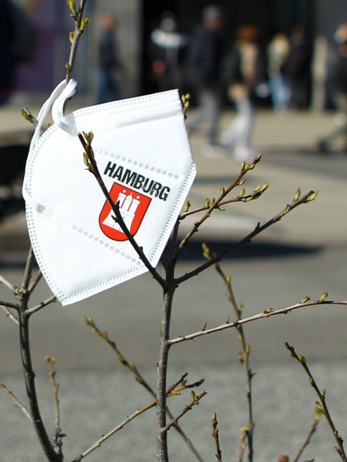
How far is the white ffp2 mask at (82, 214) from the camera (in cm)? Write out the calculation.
Opposite edges: (69, 79), (69, 305)
Actual span ≈ 32.5 cm
Span in pixels = 305 - 79 = 226 px
Focal length ≈ 1260 px
Distance = focal length × actual span / span in pixels = 1260 × 32.5 / 226 = 181.2 cm
